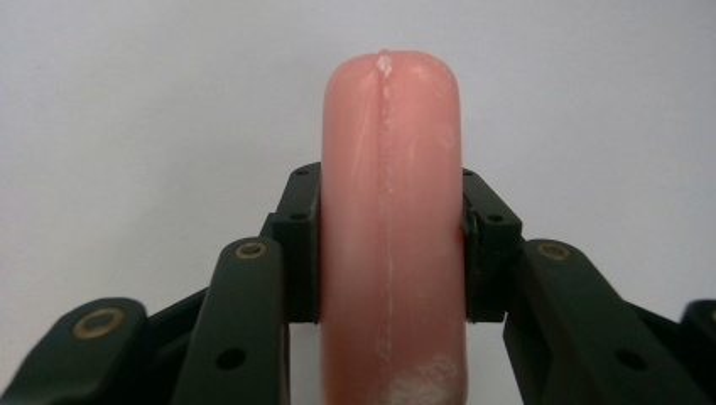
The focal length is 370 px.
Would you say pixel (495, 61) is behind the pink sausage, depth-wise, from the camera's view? yep
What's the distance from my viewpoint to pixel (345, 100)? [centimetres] Looks like 8cm.
